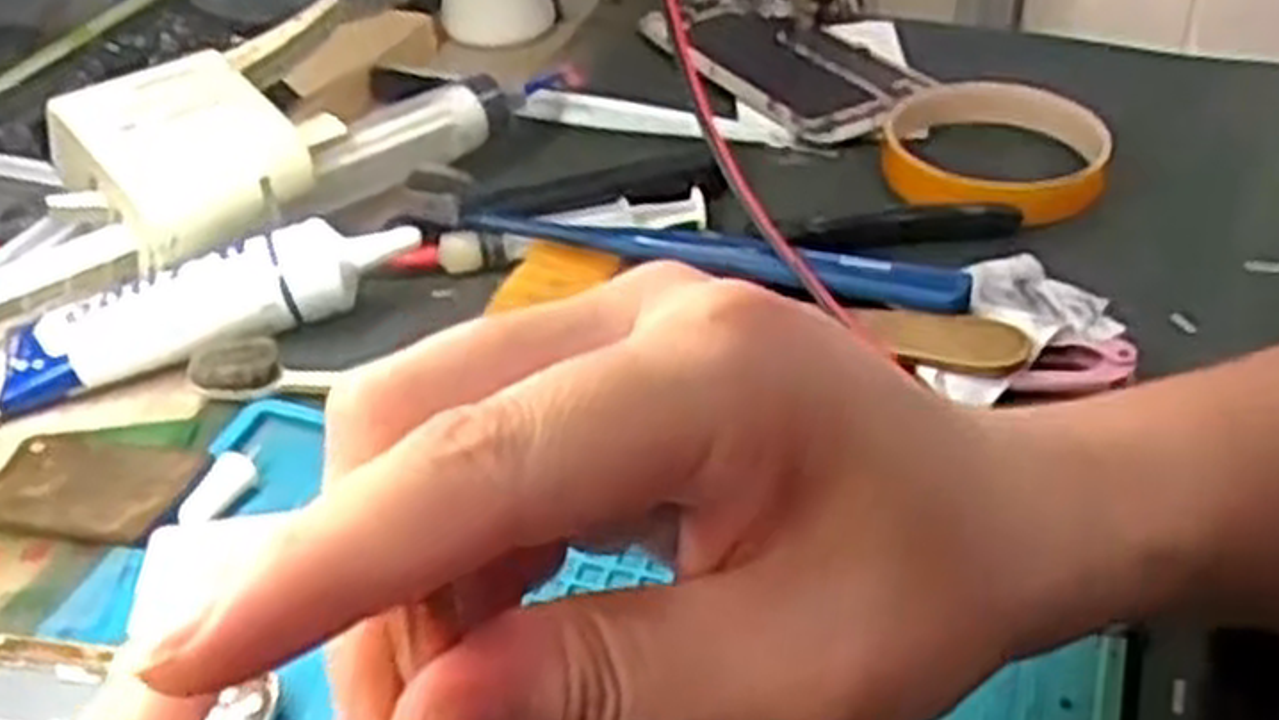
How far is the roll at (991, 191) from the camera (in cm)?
51.4
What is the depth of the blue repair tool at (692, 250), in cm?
44.3
